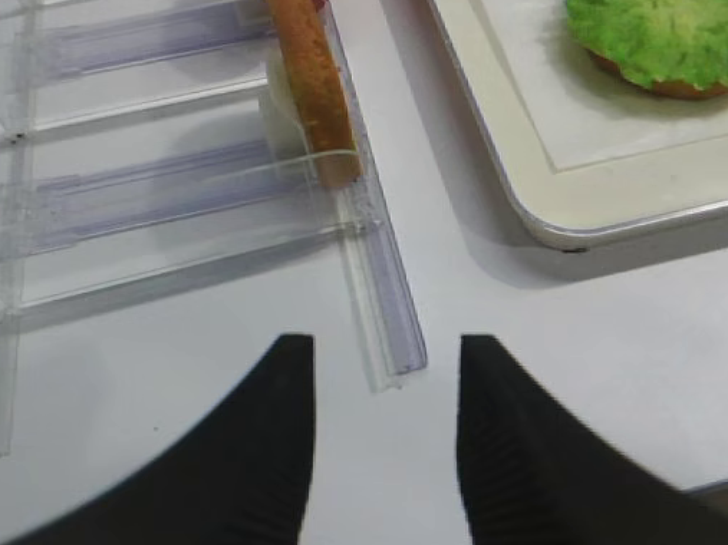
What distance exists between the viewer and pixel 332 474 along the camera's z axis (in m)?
0.28

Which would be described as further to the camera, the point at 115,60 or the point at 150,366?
the point at 115,60

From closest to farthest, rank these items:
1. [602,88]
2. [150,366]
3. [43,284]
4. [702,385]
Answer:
[702,385], [150,366], [43,284], [602,88]

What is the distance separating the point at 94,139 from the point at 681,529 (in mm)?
367

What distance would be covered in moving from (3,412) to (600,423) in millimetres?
243

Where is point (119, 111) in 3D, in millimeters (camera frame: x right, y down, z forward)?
(-133, -88, 385)

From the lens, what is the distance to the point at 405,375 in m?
0.29

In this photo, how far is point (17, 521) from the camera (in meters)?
0.28

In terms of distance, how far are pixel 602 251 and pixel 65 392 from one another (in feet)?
0.79

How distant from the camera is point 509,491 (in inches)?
3.35

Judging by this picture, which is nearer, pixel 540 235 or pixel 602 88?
pixel 540 235

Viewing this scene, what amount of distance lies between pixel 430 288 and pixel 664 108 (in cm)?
15.5

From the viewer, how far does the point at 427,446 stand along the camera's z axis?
0.28 meters

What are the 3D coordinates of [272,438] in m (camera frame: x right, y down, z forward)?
(-0.011, 0.020, 0.086)

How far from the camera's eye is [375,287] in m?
0.32

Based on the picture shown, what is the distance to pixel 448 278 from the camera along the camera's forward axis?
31.5 centimetres

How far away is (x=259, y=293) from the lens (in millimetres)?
320

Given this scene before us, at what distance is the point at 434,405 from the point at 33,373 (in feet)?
0.56

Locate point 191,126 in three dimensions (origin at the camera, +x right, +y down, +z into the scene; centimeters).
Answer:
(-9.2, -7.8, 37.4)

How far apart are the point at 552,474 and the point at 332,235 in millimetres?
261

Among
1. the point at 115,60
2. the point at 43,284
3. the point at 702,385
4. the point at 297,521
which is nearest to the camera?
the point at 297,521

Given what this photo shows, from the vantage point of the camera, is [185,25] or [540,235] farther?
[185,25]

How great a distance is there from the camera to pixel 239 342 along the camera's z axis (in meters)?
0.31
